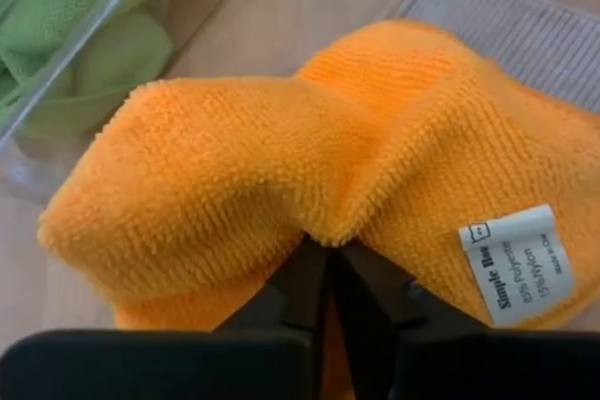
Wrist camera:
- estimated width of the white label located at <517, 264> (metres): 0.023
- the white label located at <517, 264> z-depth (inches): 3.7
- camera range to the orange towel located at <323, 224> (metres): 0.095
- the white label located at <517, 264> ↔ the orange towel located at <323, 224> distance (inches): 1.9
